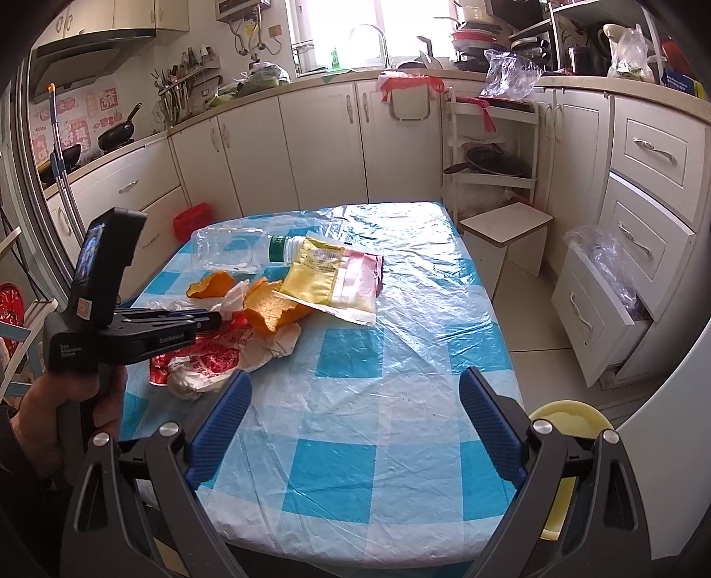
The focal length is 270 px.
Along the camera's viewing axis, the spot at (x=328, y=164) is 47.3in out.
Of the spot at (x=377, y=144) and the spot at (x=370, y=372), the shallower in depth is the spot at (x=370, y=372).
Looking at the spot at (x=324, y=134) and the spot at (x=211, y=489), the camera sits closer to the spot at (x=211, y=489).
